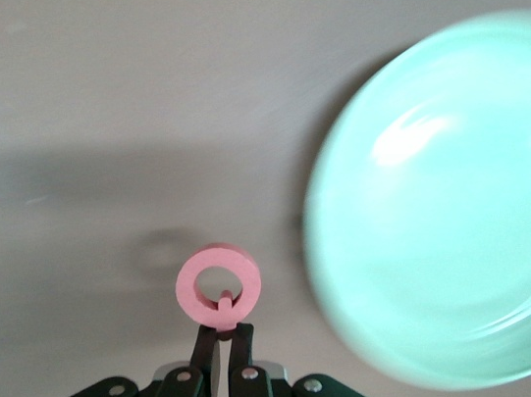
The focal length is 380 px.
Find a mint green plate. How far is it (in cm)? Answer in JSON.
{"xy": [435, 204], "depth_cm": 21.6}
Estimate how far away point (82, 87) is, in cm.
19.5
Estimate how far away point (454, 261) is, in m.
0.223
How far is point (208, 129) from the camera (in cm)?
20.4
